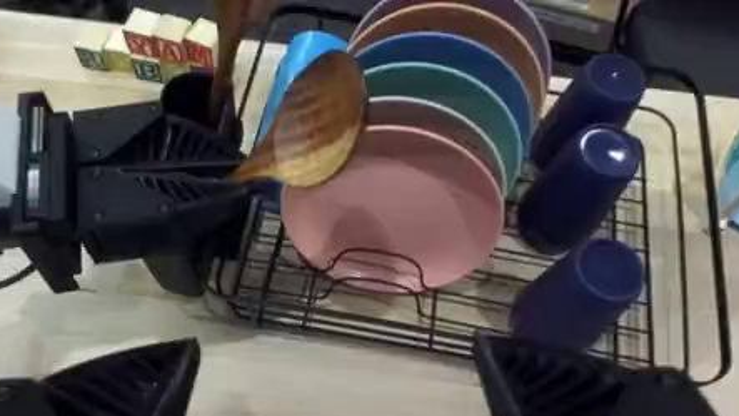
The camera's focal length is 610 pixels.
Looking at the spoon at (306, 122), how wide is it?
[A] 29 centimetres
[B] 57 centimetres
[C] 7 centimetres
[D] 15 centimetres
C
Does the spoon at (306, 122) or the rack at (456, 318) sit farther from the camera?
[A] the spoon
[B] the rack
B
